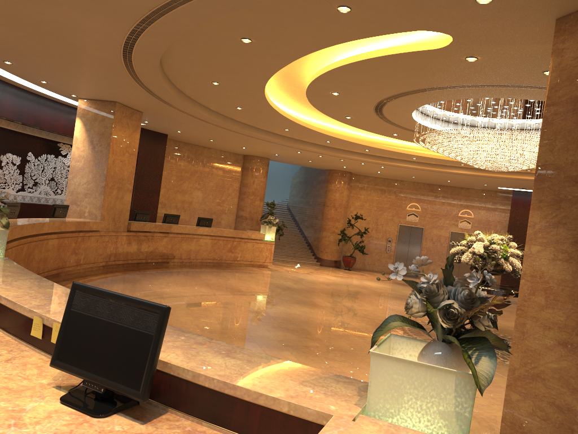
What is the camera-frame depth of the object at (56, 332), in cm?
267.6
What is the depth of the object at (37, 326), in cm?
279.4
